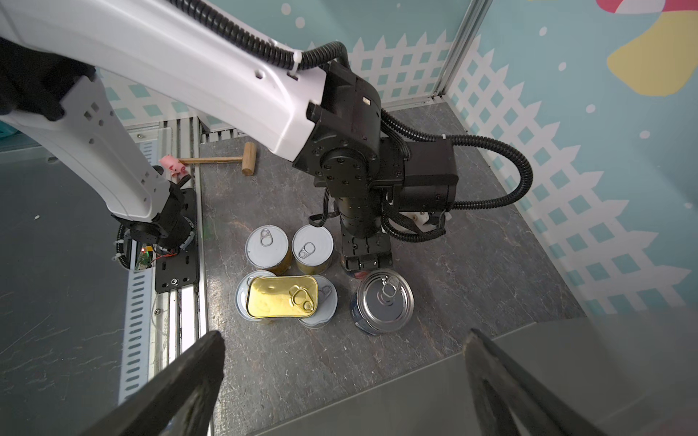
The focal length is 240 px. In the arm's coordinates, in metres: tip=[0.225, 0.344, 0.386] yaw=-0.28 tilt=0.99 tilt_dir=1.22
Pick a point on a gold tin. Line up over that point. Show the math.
Gold tin: pixel (284, 297)
Going straight down, the gripper lands at: (316, 355)
Offset right in the image ≈ -0.052 m
Offset up in the image ≈ 0.068 m
Image right, in the arm's axes = (cos(yaw), sin(yaw)) = (cos(-0.28), sin(-0.28)) = (0.961, -0.276)
Image up, in the arm's axes = (-sin(yaw), cos(yaw)) = (0.276, 0.961)
Move = offset right × image right + offset up × image up = -0.052 × (0.961, -0.276) + 0.068 × (0.276, 0.961) = (-0.031, 0.080) m
Target = tip + move = (0.225, 0.344) + (-0.031, 0.080) = (0.194, 0.424) m
Distance to move = √((-0.031)² + 0.080²) = 0.086 m
Lined up before the move (within 0.02 m)? 0.086 ≥ 0.02, so no
